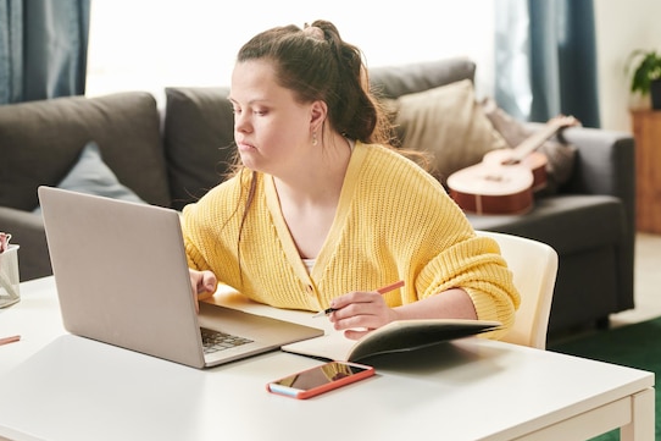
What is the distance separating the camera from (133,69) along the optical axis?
4.07 m

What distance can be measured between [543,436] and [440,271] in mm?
454

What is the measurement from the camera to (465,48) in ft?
16.1

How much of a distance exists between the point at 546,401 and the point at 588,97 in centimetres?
385

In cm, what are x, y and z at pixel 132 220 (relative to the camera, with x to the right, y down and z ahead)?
(-27, 0, 161)

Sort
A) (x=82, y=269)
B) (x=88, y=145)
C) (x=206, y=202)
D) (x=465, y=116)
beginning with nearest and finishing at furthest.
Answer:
(x=82, y=269), (x=206, y=202), (x=88, y=145), (x=465, y=116)

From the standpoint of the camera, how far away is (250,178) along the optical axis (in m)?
2.04

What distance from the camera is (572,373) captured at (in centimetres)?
156

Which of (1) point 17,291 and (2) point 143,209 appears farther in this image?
(1) point 17,291

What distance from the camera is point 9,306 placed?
2.01 m

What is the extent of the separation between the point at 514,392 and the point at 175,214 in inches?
19.0

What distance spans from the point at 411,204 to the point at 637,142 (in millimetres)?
3814

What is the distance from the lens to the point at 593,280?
3.97m

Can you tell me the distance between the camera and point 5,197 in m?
3.32

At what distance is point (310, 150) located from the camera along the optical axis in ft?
6.33

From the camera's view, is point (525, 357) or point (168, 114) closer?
point (525, 357)

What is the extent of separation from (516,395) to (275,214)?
0.65 m

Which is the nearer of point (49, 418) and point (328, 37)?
point (49, 418)

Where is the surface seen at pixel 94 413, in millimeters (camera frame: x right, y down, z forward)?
(-290, 237, 1471)

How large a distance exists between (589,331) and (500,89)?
1.28 m

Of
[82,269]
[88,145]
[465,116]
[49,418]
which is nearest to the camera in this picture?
[49,418]

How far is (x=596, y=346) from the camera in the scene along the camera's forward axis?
3.84 meters

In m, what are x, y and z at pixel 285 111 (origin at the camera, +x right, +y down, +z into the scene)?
(-0.07, -0.17, 1.88)
